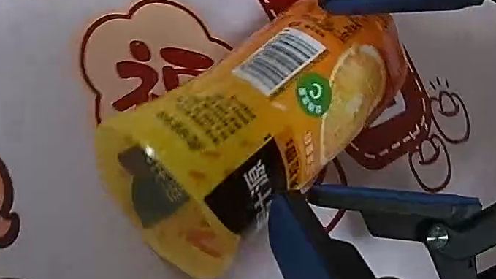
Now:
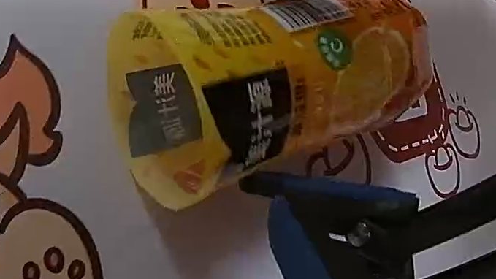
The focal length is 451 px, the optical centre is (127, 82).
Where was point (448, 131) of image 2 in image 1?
[431, 122]
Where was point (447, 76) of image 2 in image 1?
[424, 62]
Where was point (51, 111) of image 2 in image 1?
[5, 194]
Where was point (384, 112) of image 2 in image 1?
moved
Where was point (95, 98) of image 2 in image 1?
[45, 174]
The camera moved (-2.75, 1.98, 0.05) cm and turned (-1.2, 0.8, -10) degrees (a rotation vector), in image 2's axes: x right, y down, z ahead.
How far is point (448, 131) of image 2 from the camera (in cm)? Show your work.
In image 1: (431, 122)
Lens distortion: too large to triangulate
Estimated depth ≈ 23.1 cm
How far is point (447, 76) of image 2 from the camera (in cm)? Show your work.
In image 1: (424, 62)
Lens distortion: too large to triangulate
Estimated depth ≈ 24.9 cm
